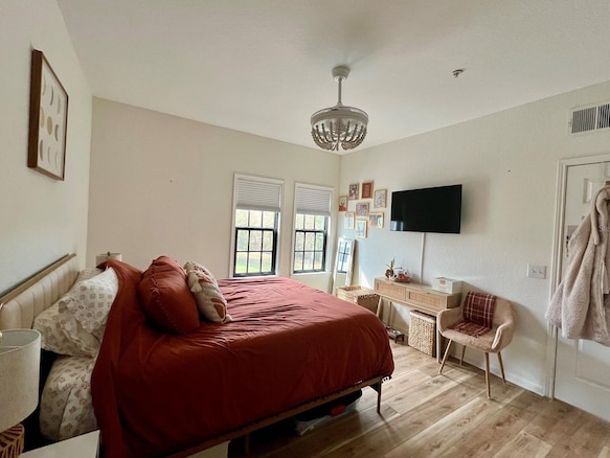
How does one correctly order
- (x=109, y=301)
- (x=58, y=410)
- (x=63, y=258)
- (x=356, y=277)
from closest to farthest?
(x=58, y=410)
(x=109, y=301)
(x=63, y=258)
(x=356, y=277)

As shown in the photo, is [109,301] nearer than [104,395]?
No

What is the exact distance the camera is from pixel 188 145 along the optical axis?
3.50 m

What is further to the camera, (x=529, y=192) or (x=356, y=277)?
(x=356, y=277)

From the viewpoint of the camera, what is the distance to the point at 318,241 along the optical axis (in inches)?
189

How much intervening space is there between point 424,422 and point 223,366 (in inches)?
63.5

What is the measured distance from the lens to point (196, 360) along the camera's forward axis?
1.40 meters

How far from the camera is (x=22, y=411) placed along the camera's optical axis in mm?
729

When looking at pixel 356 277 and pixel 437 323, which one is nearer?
pixel 437 323

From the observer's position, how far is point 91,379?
3.86 feet

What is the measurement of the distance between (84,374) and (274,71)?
2348 millimetres

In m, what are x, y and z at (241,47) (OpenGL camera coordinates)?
(-0.46, 1.32, -1.98)

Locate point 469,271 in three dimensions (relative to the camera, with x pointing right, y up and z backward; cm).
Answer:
(182, -47, -307)

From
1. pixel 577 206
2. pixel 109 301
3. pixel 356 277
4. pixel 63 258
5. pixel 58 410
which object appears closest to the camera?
pixel 58 410

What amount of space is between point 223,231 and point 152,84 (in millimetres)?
1875

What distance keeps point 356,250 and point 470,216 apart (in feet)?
5.99

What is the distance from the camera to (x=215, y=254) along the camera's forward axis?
3.74 m

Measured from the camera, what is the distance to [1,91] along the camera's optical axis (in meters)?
1.06

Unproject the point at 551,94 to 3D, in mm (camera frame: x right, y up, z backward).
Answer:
(2209, 1205, -2471)

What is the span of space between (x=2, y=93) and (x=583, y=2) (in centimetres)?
281

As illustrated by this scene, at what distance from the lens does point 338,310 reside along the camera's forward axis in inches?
86.7

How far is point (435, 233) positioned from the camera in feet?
11.1

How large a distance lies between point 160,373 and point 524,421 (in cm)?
263
